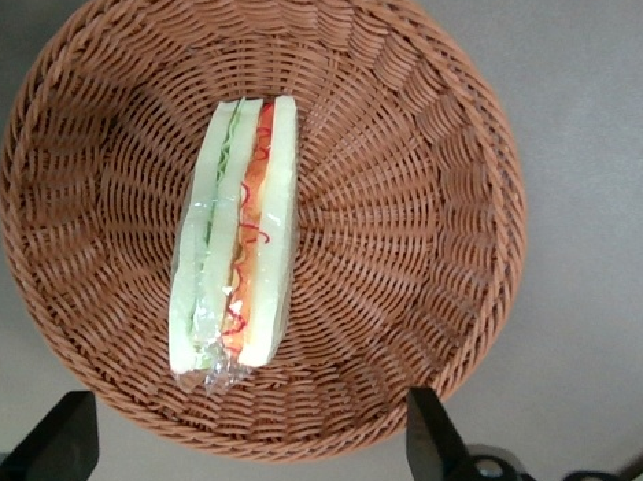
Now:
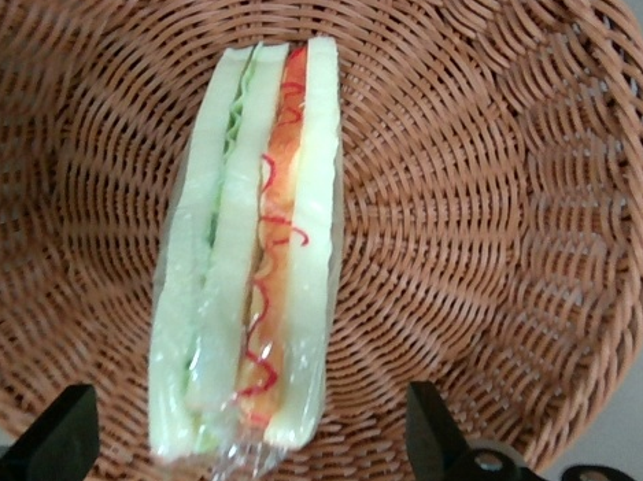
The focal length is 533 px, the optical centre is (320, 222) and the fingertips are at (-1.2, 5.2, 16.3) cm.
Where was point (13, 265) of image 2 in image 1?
[71, 253]
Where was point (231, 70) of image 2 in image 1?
[222, 119]
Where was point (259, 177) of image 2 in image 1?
[239, 198]
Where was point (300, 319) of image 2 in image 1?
[261, 289]
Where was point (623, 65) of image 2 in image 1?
[486, 120]
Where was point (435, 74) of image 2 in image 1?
[369, 117]
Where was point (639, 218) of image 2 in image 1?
[501, 224]
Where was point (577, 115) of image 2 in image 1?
[463, 150]
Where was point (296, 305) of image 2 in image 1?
[259, 280]
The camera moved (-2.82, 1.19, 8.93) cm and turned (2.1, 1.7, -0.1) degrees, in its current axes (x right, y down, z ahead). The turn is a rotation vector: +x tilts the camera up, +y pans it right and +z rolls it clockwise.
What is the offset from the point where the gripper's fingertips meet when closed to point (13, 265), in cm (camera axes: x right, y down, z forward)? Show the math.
Same point in image 1: (71, 253)
Lens distortion: small
Corrected for the turn = (71, 253) rotated by (-2.1, -1.7, 0.1) degrees = (51, 273)
Parallax in x = 51 - 13 = 38 px
Pixels from centre = 51 - 320 = -269 px
Depth = (focal length * move right - pixels from centre * move ahead) / parallax = (533 * (-2.82) - (-269) * 8.93) / 38 = (-1503.06 - (-2402.17)) / 38 = 899.11 / 38 = 23.7 cm
Right of the camera = (x - centre x) * depth / focal length = (13 - 320) * 23.7 / 533 = -13.7 cm
Down from the camera = (y - centre y) * depth / focal length = (265 - 222) * 23.7 / 533 = 1.9 cm
From the fingertips = (right, down, depth) - fingertips = (-13.7, 1.9, 23.7) - (-1.2, 5.2, 16.3) = (-12.5, -3.3, 7.4) cm
Between the fingers? no
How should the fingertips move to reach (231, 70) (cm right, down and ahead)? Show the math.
Same point in image 1: (222, 119)
Lens distortion: small
Corrected for the turn = (222, 119) rotated by (-2.1, -1.7, 0.1) degrees = (206, 138)
Parallax in y = 138 - 70 = 68 px
Pixels from centre = 138 - 222 = -84 px
Depth = (focal length * move down - pixels from centre * move ahead) / parallax = (533 * 1.19 - (-84) * 8.93) / 68 = (634.27 - (-750.12)) / 68 = 1384.39 / 68 = 20.4 cm
Right of the camera = (x - centre x) * depth / focal length = (231 - 320) * 20.4 / 533 = -3.4 cm
Down from the camera = (y - centre y) * depth / focal length = (70 - 222) * 20.4 / 533 = -5.8 cm
From the fingertips = (right, down, depth) - fingertips = (-3.4, -5.8, 20.4) - (-1.2, 5.2, 16.3) = (-2.2, -11.0, 4.1) cm
Between the fingers? no
